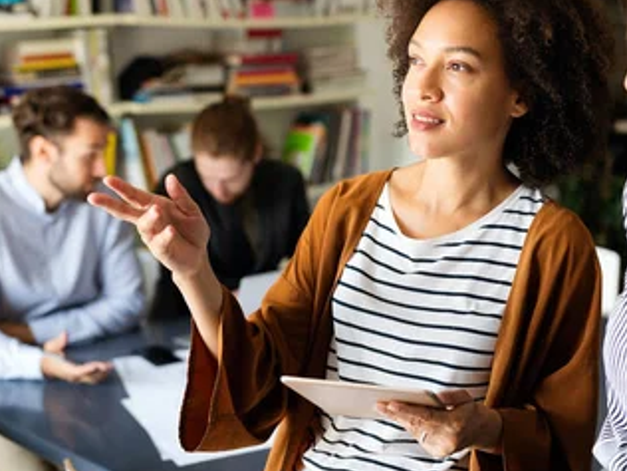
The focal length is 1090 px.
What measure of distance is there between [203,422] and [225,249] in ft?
6.34

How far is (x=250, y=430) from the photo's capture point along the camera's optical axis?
1574 millimetres

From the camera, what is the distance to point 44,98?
2.97m

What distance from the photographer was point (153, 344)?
2.78 meters

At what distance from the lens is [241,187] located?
3.48 m

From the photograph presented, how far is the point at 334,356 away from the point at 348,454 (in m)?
0.15

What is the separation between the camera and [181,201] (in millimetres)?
1507

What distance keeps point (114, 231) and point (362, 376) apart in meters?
1.60

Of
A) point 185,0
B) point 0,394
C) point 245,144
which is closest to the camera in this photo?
point 0,394

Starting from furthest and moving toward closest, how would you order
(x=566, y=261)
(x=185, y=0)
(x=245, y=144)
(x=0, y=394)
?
(x=185, y=0), (x=245, y=144), (x=0, y=394), (x=566, y=261)

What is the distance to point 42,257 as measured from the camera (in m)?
2.96

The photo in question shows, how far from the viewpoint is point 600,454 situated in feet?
3.94

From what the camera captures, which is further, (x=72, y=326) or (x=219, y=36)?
(x=219, y=36)

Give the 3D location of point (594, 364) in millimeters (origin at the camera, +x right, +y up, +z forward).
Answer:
(388, -179, 1483)

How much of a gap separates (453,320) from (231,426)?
1.13ft

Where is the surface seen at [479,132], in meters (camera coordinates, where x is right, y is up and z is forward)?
(0.24, 0.15, 1.55)

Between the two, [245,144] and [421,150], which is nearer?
[421,150]

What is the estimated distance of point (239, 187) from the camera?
3.48m

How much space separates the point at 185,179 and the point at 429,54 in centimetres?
204

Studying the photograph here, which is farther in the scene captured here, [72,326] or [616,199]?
[616,199]

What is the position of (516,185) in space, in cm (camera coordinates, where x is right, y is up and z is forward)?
(30, 7, 162)

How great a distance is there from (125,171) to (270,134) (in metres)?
0.87

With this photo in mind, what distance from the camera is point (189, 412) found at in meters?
1.54
